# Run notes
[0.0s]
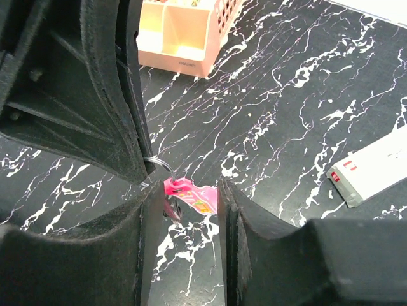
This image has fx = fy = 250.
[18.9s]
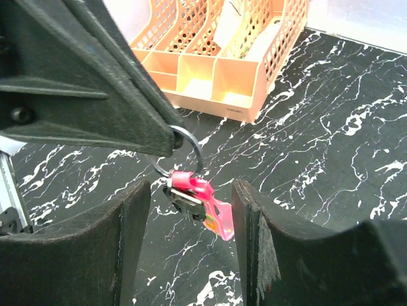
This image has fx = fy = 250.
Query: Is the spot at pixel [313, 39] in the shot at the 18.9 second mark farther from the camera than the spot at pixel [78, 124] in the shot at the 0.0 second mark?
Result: yes
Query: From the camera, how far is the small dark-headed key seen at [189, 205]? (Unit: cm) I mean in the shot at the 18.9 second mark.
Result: 13 cm
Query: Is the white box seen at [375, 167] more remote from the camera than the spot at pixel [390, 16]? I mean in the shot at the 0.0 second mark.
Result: no
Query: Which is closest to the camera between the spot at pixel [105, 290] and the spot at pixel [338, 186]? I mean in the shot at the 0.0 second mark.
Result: the spot at pixel [105, 290]
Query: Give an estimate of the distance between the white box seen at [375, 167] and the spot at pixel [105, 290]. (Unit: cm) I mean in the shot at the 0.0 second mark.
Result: 34 cm
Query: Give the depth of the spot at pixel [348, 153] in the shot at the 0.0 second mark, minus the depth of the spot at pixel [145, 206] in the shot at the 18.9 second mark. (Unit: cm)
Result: 21 cm
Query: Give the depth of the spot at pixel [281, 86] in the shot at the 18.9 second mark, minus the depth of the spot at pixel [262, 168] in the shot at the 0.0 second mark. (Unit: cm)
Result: 12 cm
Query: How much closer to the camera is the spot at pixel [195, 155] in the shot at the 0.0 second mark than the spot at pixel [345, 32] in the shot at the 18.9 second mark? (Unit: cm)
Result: 12 cm
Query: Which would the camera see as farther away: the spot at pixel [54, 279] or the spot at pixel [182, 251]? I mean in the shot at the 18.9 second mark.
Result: the spot at pixel [182, 251]
